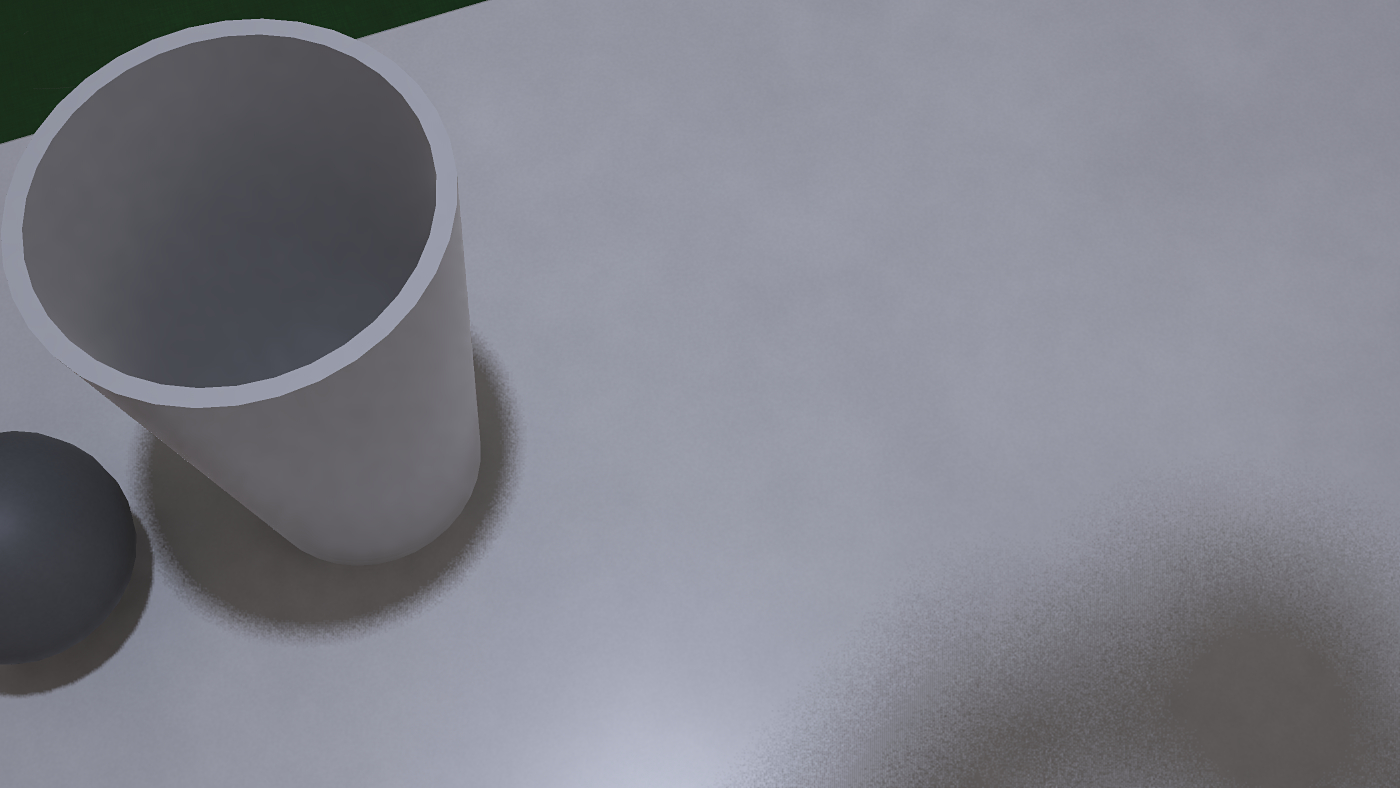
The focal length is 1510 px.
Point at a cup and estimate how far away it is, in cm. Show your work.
Position in the image: (263, 269)
Endpoints: (73, 90), (476, 407)
Span in the image = sqrt((476 - 73)**2 + (407 - 90)**2) = 513 px
Real span ~ 8.5 cm
Distance from the camera = focal length * real span / span in the image = 1510 * 8.5 / 513 = 25.0 cm
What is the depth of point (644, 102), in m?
0.345
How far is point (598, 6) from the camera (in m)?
0.356
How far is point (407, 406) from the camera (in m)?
0.235
